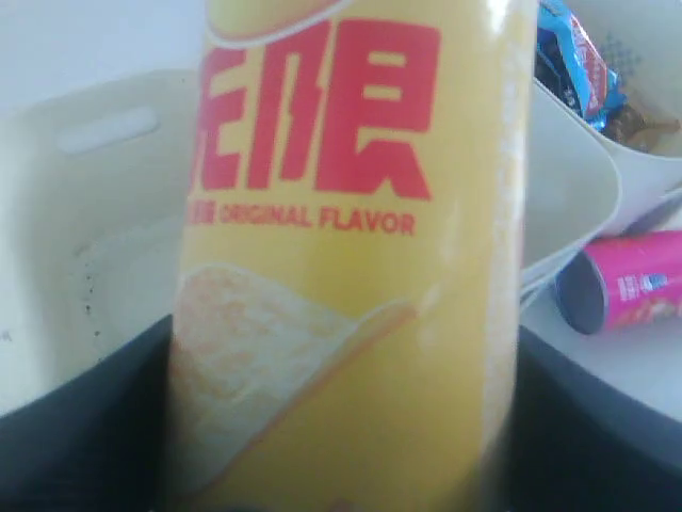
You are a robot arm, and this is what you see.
> Which is the more distant of the surface at x=83, y=52 and the surface at x=309, y=213?
A. the surface at x=83, y=52
B. the surface at x=309, y=213
A
> Which is further off, the surface at x=609, y=313 or the surface at x=466, y=448?
A. the surface at x=609, y=313
B. the surface at x=466, y=448
A
> In this picture, how far from the camera is the surface at x=168, y=223?
A. 18.1in
B. 39.7in
A
> Please tell me the depth of the surface at x=43, y=289 as seen from the camera.
A. 25.1in
B. 15.2in
B
> Tell me the distance from the viewpoint to the surface at x=342, y=463.
A. 4.1in
B. 2.8in
B
